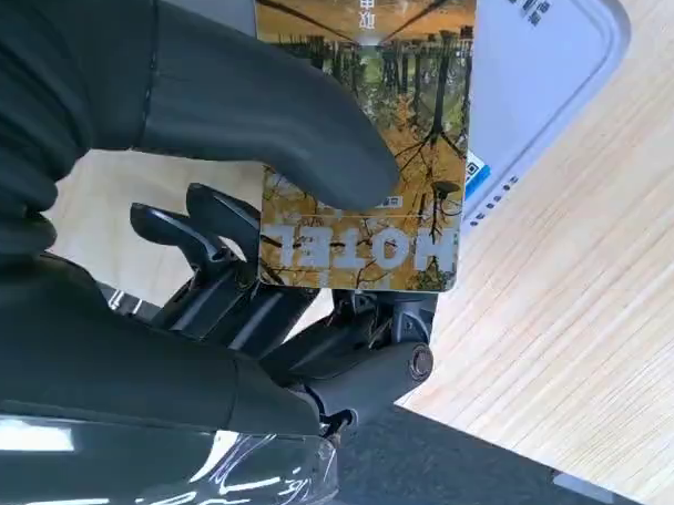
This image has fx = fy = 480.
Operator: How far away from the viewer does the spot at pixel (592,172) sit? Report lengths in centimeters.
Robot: Around 16.8 centimeters
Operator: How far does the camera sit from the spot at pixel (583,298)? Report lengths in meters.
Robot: Around 0.198 meters
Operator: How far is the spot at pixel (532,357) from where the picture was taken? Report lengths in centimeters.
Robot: Around 21.6 centimeters
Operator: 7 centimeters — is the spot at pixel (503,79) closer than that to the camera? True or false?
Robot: False
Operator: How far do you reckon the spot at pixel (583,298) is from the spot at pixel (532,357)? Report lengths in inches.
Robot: Around 1.5 inches
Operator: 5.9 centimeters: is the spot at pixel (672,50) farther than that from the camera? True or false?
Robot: True
